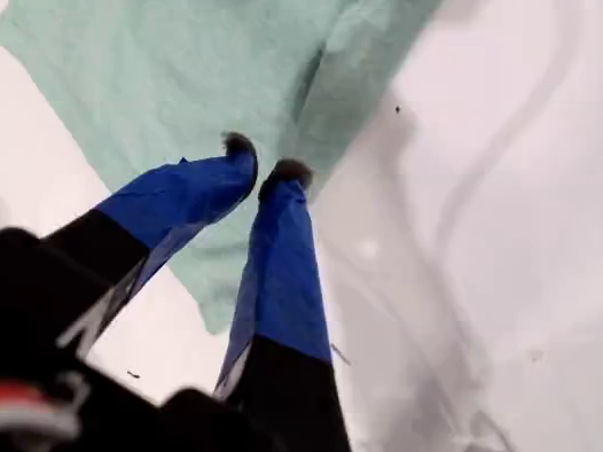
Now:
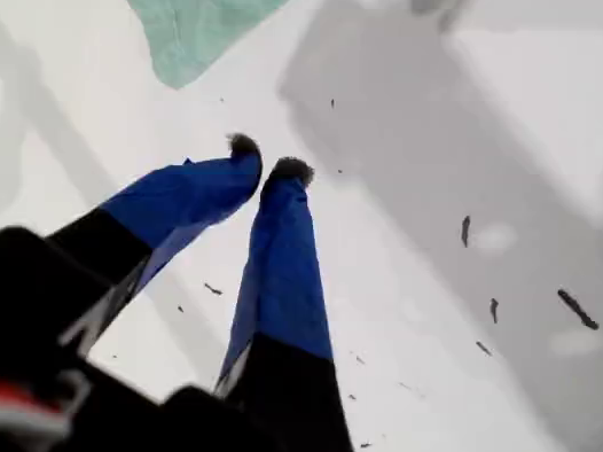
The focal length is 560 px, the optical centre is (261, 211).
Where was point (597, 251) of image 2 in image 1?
[350, 300]
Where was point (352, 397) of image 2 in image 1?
hidden
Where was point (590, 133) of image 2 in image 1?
[338, 240]
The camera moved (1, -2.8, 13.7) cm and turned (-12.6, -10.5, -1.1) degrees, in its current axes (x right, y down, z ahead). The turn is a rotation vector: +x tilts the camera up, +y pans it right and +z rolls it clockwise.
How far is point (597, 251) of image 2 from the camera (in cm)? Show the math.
In image 1: (350, 300)
Lens distortion: small
Without the rotation = (350, 300) rotated by (12.6, 10.5, 1.1) degrees = (458, 180)
Parallax in x = 458 - 597 = -139 px
Pixels from centre = 458 - 261 = 197 px
Depth = (focal length * move right - pixels from centre * move ahead) / parallax = (560 * 1 - 197 * 13.7) / (-139) = (560 - 2698.9) / (-139) = -2138.9 / (-139) = 15.4 cm
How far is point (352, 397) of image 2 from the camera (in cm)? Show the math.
In image 1: hidden, so can't triangulate
Depth by eye ~ 23.5 cm
